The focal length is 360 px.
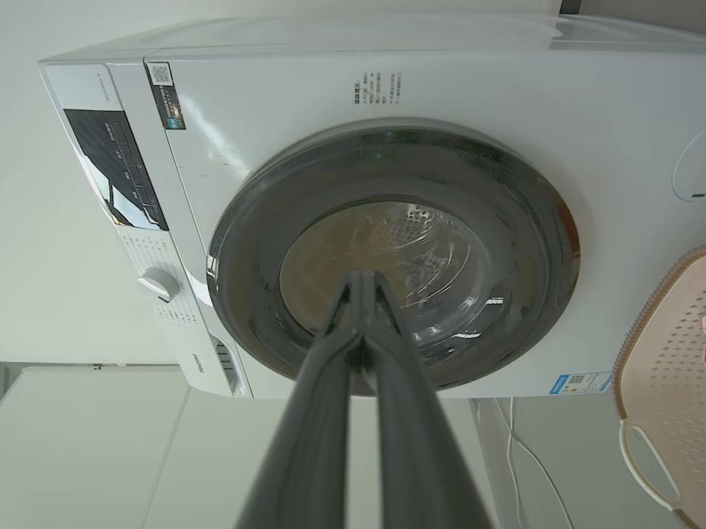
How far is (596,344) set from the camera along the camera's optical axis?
0.615 metres

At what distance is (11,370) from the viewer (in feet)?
5.609

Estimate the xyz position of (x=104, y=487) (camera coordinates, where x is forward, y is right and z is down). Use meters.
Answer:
(1.134, -0.789, 0.710)

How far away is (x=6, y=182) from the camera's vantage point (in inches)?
40.55

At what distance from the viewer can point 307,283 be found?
557 mm

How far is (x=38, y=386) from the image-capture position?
144.1cm

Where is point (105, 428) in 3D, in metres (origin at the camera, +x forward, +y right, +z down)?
(1.300, -0.895, 0.594)

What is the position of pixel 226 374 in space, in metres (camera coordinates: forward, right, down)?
(0.675, -0.235, 0.203)

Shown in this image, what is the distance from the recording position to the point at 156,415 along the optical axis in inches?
52.92

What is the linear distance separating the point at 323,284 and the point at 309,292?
0.027m

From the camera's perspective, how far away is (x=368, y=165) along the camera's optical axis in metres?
0.363

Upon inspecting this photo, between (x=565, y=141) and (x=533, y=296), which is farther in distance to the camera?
(x=533, y=296)

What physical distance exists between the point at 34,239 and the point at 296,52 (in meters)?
1.288

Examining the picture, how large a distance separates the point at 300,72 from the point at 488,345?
466 mm

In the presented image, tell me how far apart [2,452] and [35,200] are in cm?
89.4

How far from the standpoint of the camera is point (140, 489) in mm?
1131

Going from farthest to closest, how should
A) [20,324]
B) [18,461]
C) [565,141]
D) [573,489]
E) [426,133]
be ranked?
[20,324] > [18,461] > [573,489] > [565,141] > [426,133]

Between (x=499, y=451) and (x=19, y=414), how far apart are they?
1803 millimetres

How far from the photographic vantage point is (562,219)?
1.321ft

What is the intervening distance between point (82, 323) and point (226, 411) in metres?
0.680

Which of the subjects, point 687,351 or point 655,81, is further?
point 687,351

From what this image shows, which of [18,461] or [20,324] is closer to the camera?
[18,461]

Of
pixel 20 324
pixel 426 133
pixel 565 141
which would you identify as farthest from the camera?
pixel 20 324
